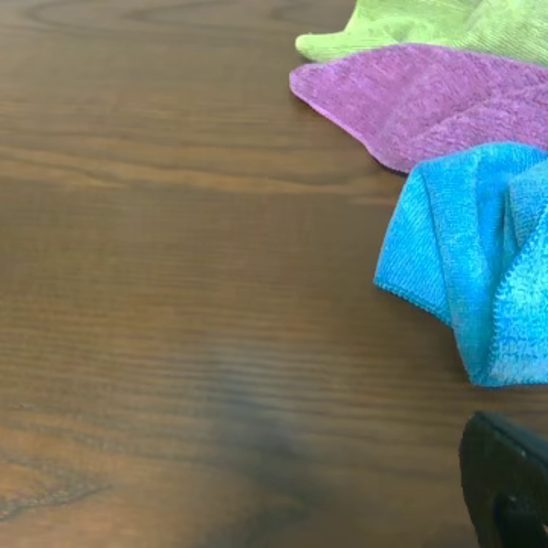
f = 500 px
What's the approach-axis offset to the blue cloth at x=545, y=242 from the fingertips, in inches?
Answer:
4.7
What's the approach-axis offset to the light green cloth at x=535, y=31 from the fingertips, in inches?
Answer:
12.2
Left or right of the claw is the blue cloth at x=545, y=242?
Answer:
right
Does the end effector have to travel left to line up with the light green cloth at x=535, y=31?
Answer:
No.
